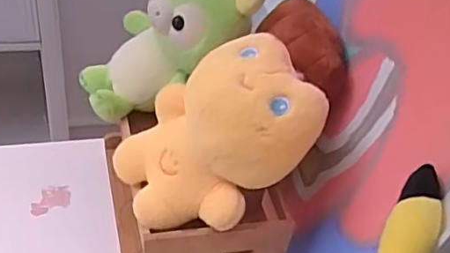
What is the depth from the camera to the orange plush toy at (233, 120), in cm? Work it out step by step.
Edges: (134, 216), (293, 65)
Physical span parallel to the image plane: about 24.8 cm
Span in pixels = sqrt((293 - 134)^2 + (216 - 65)^2) = 219 px
Focal length: about 570 px
Distance = focal length * physical span / span in pixels = 570 * 24.8 / 219 = 64.5 cm
